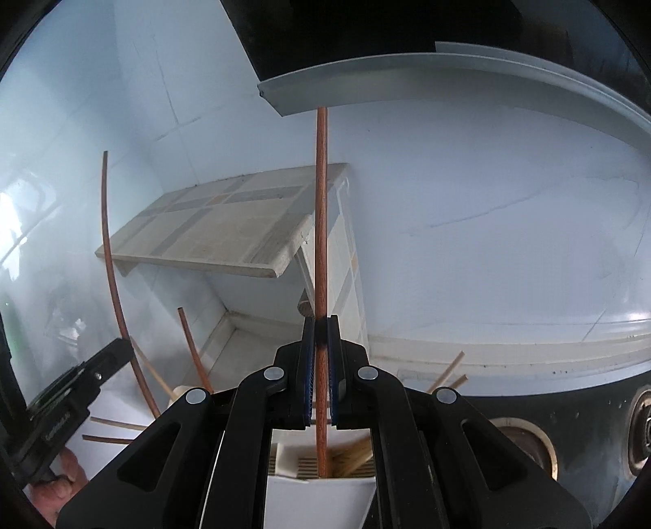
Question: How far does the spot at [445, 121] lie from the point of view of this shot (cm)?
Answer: 16.0 cm

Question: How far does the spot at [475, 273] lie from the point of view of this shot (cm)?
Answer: 24.6 cm

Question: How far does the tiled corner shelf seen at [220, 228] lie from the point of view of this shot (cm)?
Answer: 16.1 cm

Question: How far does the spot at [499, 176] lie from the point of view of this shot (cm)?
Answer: 17.1 cm

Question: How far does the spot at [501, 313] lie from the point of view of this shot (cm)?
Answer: 27.0 cm

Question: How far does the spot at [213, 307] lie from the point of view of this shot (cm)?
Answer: 44.8 cm

